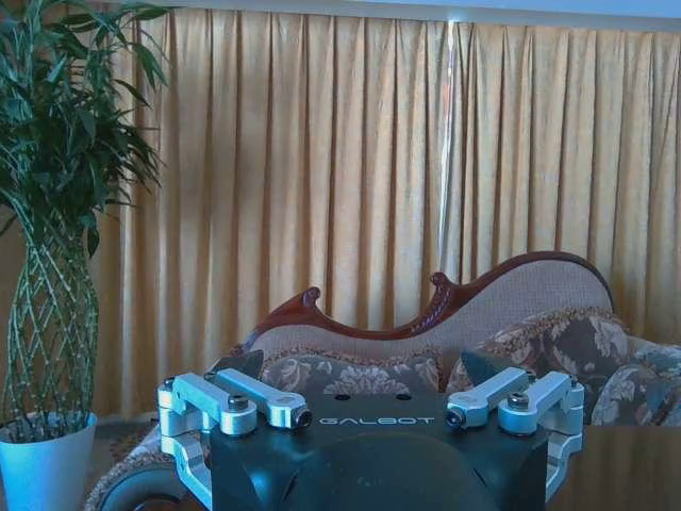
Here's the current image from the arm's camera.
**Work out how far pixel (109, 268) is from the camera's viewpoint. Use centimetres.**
232 centimetres

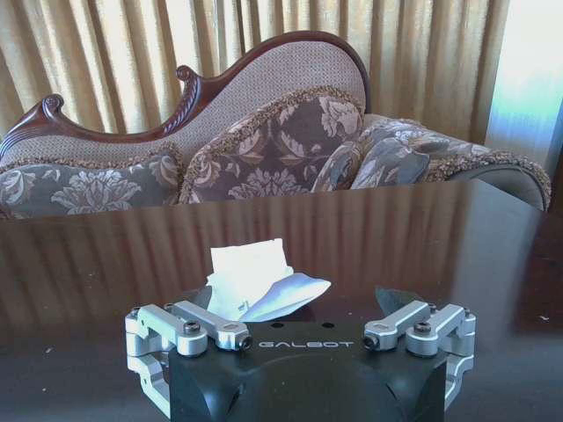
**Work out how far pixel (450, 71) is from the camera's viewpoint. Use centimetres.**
214 centimetres

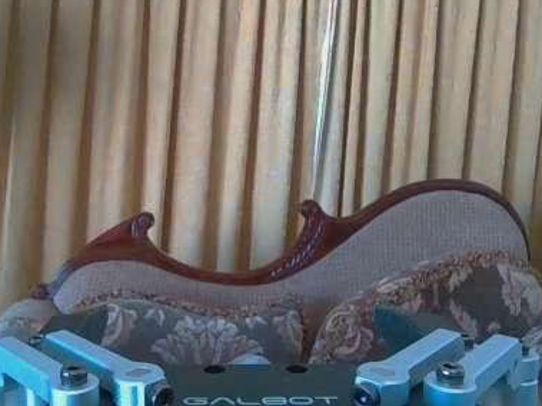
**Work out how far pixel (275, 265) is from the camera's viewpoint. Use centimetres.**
196 centimetres

